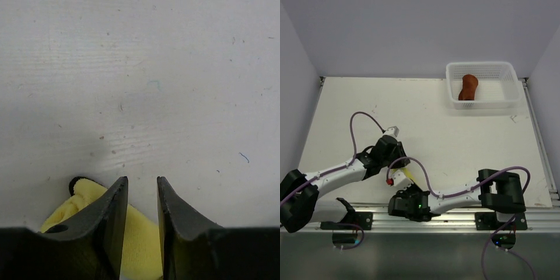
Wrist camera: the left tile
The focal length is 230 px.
How far should you strafe to line up with the yellow towel @ (88,195)? Give it in cm. -> Left: 4.1 centimetres.
From this vantage point, how far off is the yellow towel @ (88,195)? Give it in cm. -> ~16.8 centimetres.
